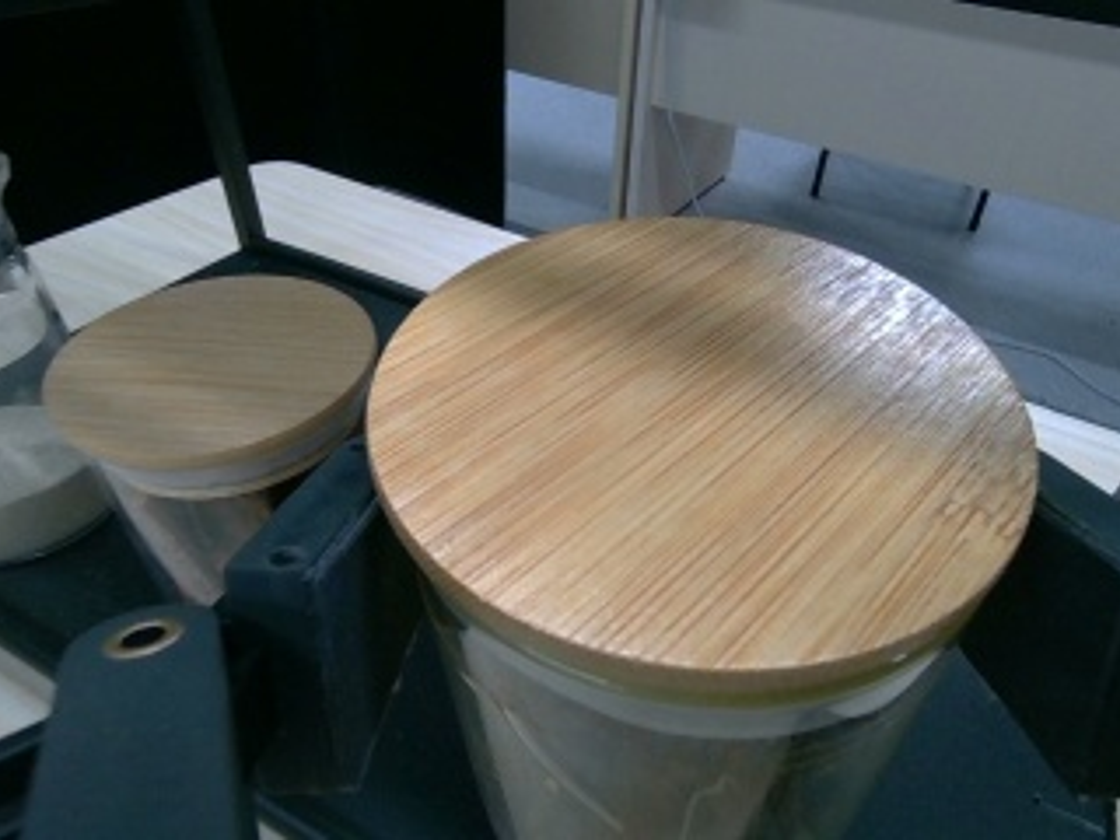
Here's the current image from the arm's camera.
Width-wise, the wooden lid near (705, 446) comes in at 2.4 inches.
